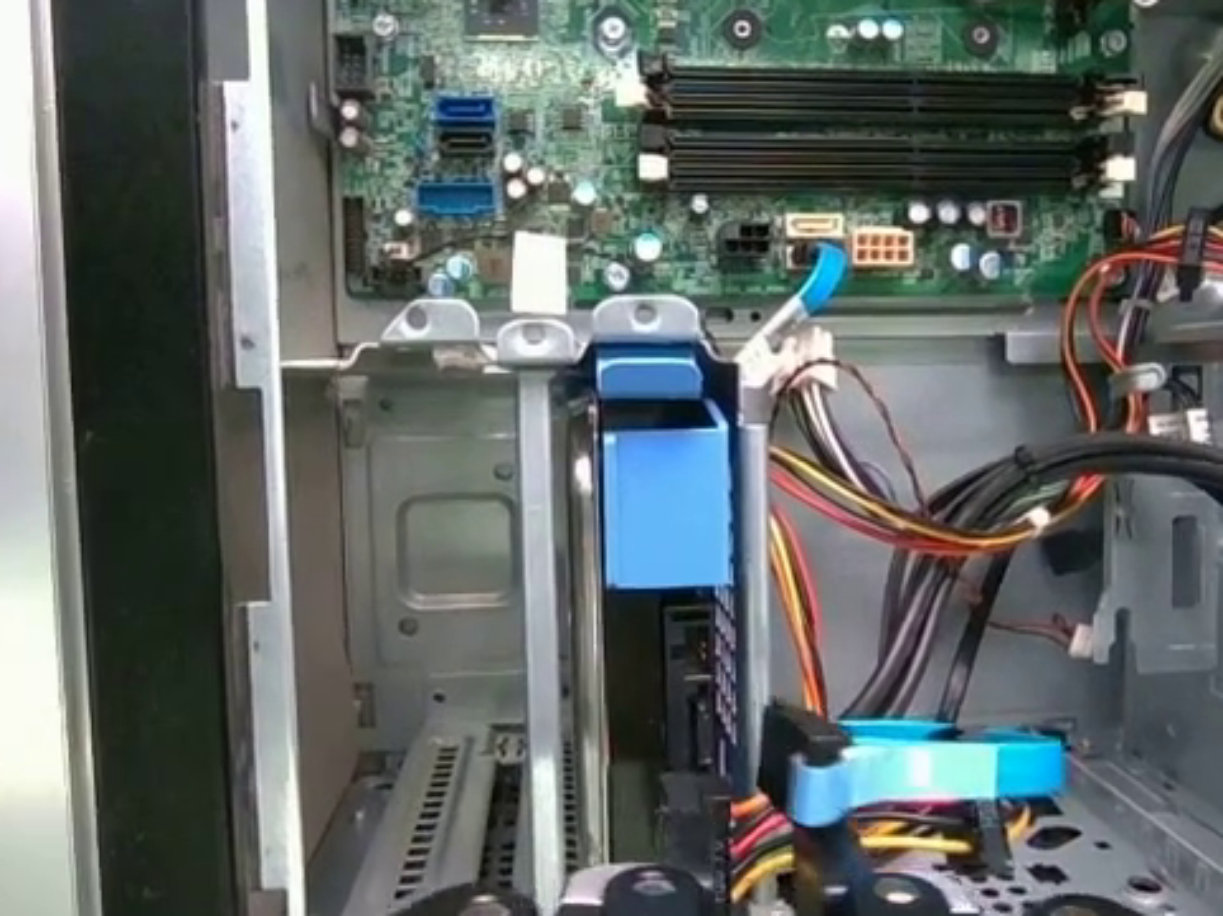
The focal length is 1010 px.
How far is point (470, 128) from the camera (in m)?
0.299
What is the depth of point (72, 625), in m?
0.315
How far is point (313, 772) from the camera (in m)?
0.249
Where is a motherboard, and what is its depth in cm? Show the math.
Pixel: (678, 41)
Edge pixels: (333, 59), (1130, 59)
Apparent size = 1130 - 333 = 797 px
Actual size: about 25.0 cm
Distance = focal length * actual size / apparent size = 1010 * 25.0 / 797 = 31.7 cm
